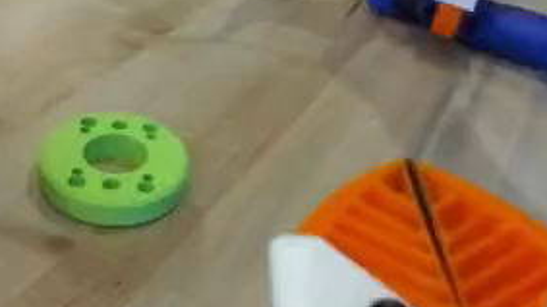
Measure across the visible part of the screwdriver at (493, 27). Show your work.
Real size ≈ 4.1 cm
Edges: (487, 51), (500, 5)
Apparent size = √((500 - 487)² + (51 - 5)²) = 48 px
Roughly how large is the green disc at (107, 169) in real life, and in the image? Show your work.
Real size ≈ 8.6 cm
Edges: (35, 169), (188, 169)
Apparent size = 188 - 35 = 153 px
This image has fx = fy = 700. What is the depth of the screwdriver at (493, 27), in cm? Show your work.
Depth = focal length × real size / apparent size = 700 × 4.1 / 48 = 59.8 cm
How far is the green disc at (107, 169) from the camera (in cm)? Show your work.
Depth = focal length × real size / apparent size = 700 × 8.6 / 153 = 39.3 cm
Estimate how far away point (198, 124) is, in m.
0.48
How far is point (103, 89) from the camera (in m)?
0.50
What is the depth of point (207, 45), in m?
0.57
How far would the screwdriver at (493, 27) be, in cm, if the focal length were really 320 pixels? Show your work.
Depth = focal length × real size / apparent size = 320 × 4.1 / 48 = 27.3 cm
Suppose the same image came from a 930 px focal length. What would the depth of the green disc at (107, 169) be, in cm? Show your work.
Depth = focal length × real size / apparent size = 930 × 8.6 / 153 = 52.3 cm
